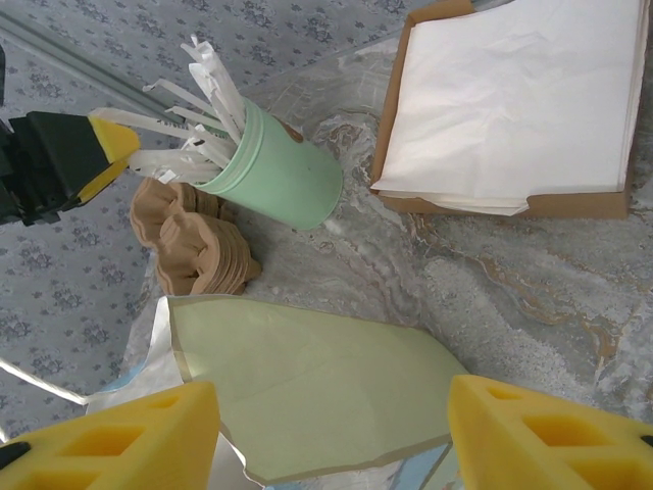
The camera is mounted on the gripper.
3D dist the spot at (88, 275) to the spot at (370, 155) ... 23 in
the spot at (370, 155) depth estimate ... 19 in
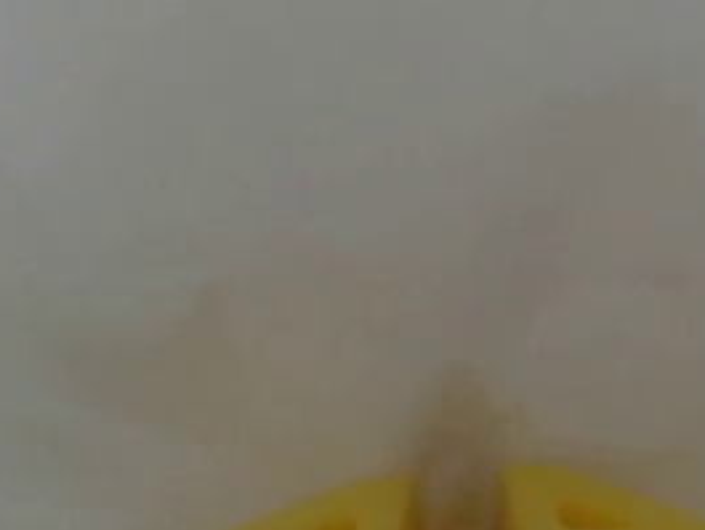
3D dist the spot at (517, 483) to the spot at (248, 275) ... 1 in
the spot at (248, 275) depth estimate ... 3 in
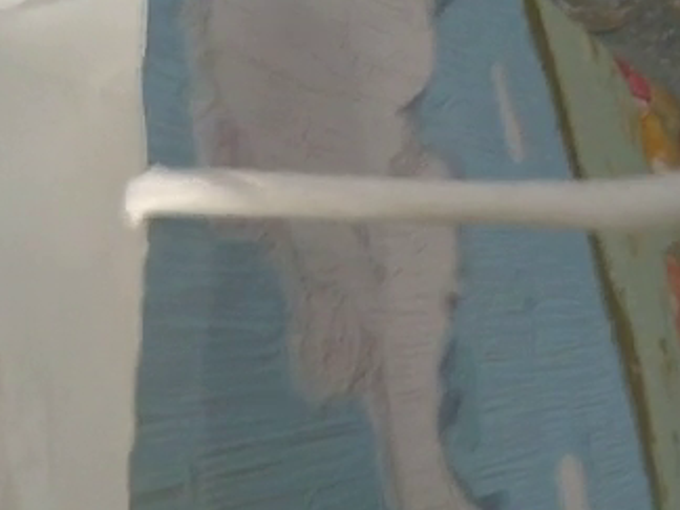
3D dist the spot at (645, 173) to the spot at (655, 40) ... 4 in
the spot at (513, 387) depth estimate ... 6 in
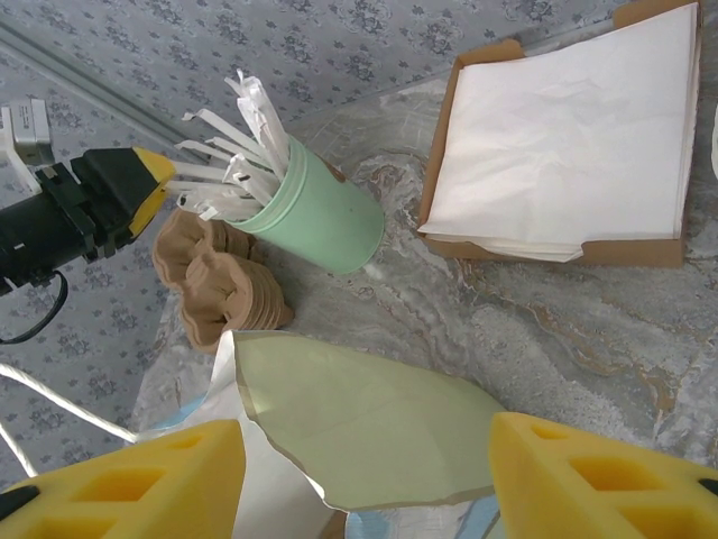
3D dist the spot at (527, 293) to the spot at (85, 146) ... 29 in
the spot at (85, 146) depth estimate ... 29 in
